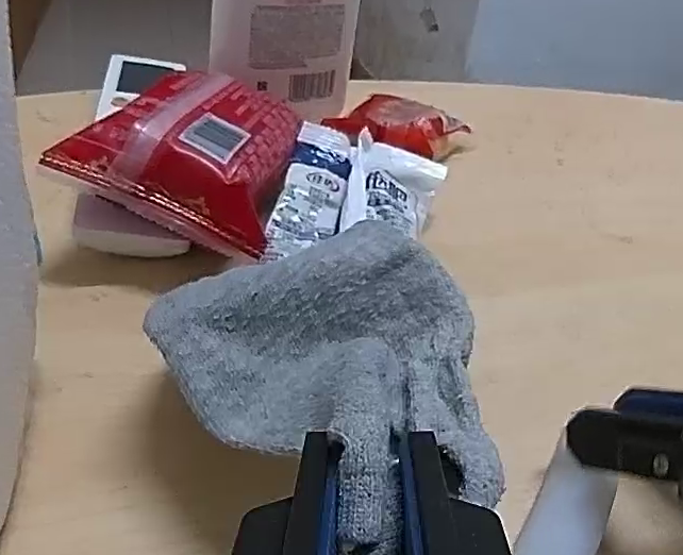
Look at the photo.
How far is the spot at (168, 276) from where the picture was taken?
25.5 centimetres.

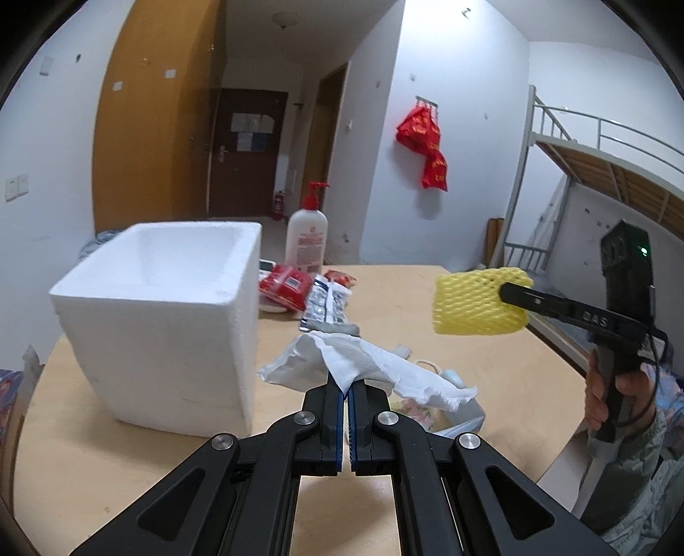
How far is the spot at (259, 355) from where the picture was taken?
33.1 centimetres.

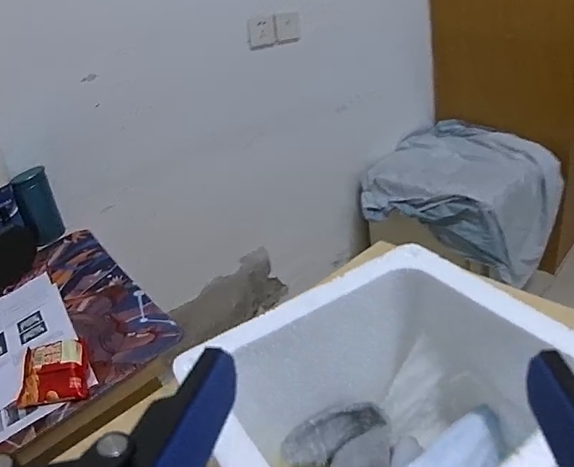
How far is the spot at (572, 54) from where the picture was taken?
114.8 centimetres.

